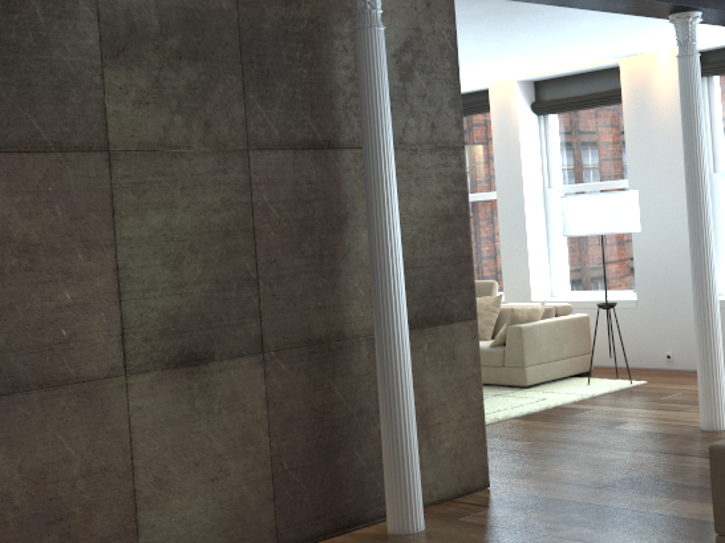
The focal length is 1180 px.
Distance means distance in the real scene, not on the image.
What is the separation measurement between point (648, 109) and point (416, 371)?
5491 mm

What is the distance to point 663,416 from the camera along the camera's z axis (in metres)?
8.73

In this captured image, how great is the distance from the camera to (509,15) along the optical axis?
8193 millimetres

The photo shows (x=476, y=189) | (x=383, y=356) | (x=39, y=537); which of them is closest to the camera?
(x=39, y=537)

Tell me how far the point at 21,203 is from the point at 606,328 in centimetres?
764

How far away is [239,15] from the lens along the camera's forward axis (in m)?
5.82

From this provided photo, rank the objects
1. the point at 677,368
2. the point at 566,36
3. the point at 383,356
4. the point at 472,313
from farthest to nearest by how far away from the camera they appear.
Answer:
the point at 677,368 → the point at 566,36 → the point at 472,313 → the point at 383,356

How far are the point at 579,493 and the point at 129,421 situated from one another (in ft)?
8.60

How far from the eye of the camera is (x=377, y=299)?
19.9 feet

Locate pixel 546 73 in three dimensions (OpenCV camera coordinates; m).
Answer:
(1.89, -2.03, 11.92)

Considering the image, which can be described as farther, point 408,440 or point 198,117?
point 408,440

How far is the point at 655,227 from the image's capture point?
11.1 m

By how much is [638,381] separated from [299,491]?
5200mm

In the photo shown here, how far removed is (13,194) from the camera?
199 inches

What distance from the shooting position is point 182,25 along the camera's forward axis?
560cm

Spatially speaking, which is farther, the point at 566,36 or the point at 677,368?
the point at 677,368

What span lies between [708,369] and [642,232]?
3374 millimetres

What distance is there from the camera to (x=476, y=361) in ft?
22.5

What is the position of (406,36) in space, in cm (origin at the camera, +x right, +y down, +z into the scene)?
(25, -132, 655)

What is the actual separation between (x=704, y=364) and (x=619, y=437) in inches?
30.5

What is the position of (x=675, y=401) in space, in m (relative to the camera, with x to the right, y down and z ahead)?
(2.51, 1.05, 9.32)

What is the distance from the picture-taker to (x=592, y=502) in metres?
6.36

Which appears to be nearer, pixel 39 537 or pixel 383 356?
pixel 39 537
